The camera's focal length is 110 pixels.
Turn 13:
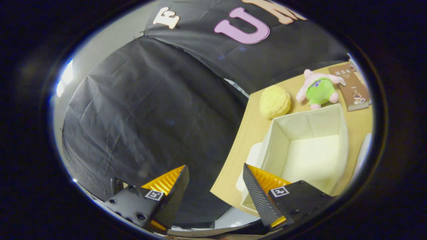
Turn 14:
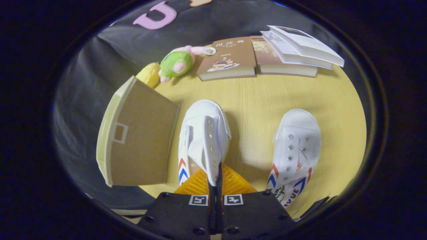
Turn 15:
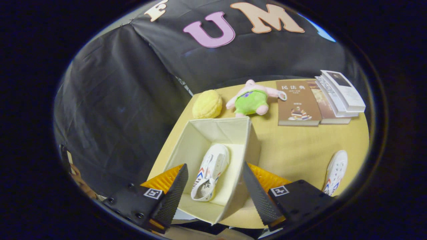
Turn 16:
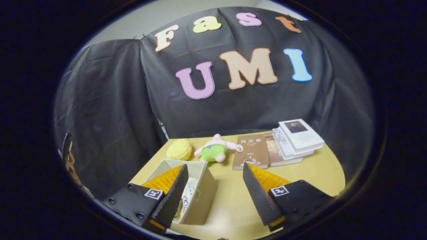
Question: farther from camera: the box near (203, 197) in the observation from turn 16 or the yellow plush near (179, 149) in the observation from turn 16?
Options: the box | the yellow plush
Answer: the yellow plush

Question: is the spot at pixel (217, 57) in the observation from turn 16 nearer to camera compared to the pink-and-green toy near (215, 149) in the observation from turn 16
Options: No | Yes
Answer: No

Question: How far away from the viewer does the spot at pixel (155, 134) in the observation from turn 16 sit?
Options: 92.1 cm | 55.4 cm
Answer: 92.1 cm

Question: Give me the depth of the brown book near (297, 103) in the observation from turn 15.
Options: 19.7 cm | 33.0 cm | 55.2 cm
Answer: 33.0 cm

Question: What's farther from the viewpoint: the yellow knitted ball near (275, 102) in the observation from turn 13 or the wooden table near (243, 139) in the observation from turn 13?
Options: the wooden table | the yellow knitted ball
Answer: the wooden table

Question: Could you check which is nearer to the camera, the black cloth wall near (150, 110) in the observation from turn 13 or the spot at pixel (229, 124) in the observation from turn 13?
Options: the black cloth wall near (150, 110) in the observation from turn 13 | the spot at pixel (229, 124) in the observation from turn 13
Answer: the black cloth wall near (150, 110) in the observation from turn 13

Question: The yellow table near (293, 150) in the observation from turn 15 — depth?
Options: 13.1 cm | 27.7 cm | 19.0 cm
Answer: 27.7 cm

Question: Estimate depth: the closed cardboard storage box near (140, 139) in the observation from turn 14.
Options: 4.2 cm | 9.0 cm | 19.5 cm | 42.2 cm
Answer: 19.5 cm

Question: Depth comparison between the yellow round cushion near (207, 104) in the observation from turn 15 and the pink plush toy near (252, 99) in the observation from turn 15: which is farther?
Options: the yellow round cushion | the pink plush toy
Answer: the yellow round cushion

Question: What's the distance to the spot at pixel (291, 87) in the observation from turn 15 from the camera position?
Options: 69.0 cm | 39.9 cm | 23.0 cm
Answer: 39.9 cm

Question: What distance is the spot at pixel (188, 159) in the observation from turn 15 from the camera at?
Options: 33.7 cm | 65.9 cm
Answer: 33.7 cm

